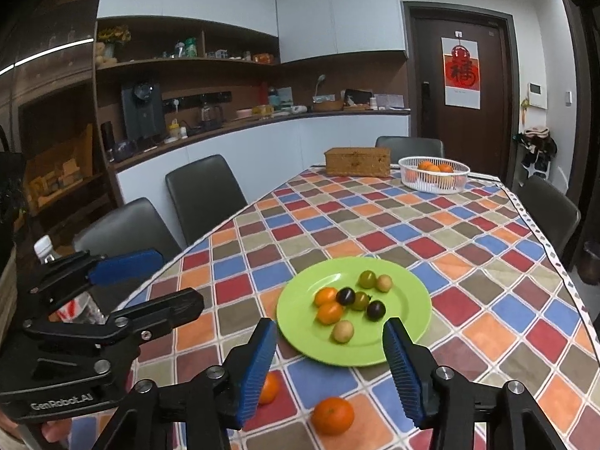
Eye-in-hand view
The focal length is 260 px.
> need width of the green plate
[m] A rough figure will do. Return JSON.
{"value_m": 0.21}
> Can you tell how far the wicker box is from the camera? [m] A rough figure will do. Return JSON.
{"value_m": 0.94}
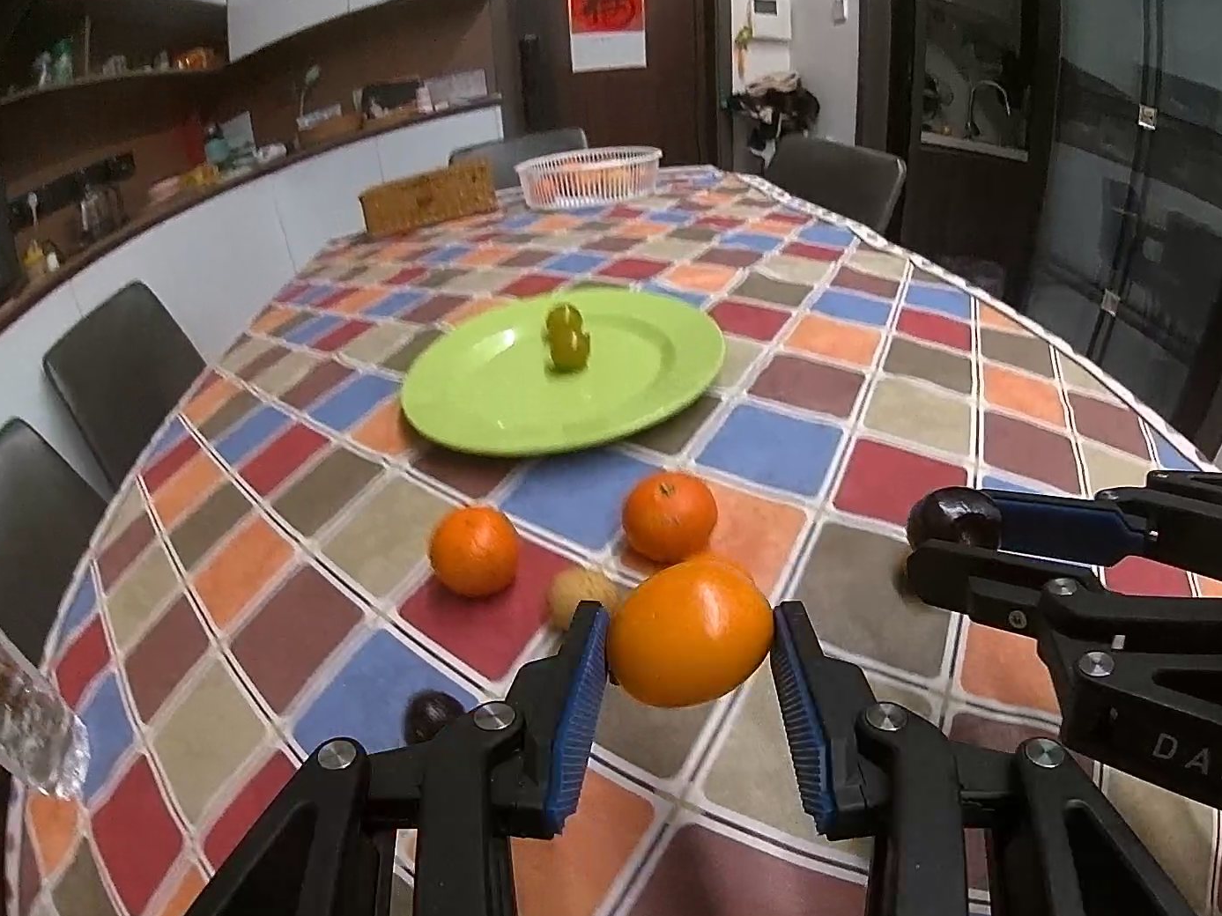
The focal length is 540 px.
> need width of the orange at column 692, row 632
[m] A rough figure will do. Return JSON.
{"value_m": 0.04}
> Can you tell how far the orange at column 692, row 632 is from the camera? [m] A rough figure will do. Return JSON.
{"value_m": 0.10}
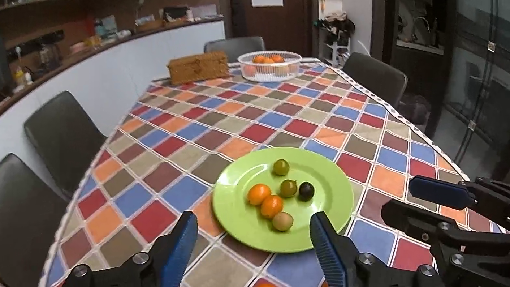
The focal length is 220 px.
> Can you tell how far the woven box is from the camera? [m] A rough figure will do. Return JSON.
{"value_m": 0.84}
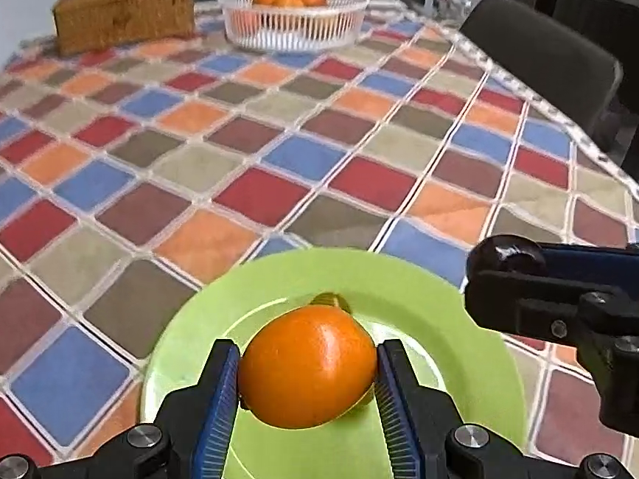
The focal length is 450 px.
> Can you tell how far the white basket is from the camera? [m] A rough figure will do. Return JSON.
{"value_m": 0.67}
